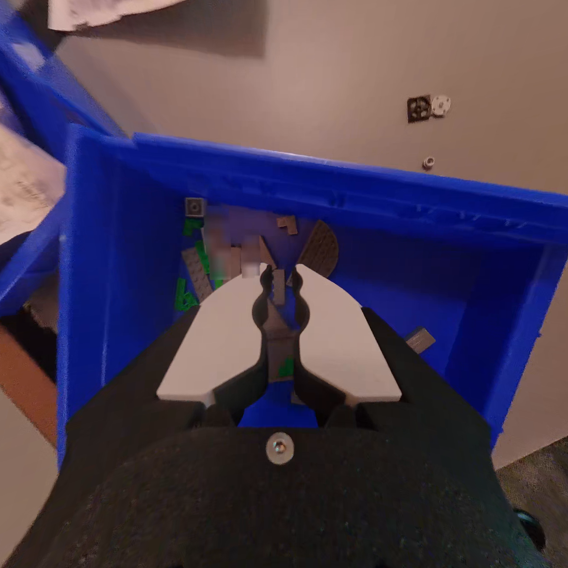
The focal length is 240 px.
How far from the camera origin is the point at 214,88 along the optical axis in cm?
20.6

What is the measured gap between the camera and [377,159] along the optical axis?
0.199m

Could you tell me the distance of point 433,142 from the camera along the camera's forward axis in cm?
19.3

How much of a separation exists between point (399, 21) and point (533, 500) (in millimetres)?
1633

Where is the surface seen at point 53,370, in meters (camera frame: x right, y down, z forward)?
(-0.239, 0.090, 0.248)

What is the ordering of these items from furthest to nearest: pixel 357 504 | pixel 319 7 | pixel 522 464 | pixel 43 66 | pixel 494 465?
pixel 522 464 > pixel 494 465 > pixel 319 7 > pixel 43 66 > pixel 357 504

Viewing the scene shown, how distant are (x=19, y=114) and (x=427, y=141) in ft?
1.208

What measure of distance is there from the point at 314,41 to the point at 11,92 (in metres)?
0.279

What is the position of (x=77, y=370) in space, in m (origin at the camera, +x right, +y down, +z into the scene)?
(-0.132, 0.055, 0.152)

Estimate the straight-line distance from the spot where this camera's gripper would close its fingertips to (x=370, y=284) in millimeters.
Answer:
105

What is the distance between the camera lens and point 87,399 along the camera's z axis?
6.39 inches

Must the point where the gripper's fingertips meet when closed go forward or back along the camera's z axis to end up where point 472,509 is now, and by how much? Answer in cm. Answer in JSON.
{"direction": "back", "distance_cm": 10.1}

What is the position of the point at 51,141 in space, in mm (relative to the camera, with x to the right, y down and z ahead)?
(-218, -134, 224)

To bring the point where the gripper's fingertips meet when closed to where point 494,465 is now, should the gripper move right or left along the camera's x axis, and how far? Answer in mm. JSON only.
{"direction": "right", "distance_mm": 201}

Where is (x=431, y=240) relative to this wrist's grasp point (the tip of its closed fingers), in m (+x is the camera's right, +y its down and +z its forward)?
(0.124, -0.027, 0.055)

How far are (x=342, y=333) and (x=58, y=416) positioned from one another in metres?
0.188

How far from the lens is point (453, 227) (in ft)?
0.518

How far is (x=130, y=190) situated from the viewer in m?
0.161

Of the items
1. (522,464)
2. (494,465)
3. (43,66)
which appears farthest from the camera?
(522,464)

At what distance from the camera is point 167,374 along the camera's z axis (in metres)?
0.067

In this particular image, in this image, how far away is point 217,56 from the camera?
202 mm

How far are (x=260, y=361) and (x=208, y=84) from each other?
0.801ft

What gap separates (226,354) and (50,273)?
255 mm

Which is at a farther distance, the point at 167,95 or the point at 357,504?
the point at 167,95

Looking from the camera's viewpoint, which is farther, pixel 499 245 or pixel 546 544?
pixel 546 544

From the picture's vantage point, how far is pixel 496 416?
17.0 cm

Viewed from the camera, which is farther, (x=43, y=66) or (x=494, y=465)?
(x=494, y=465)
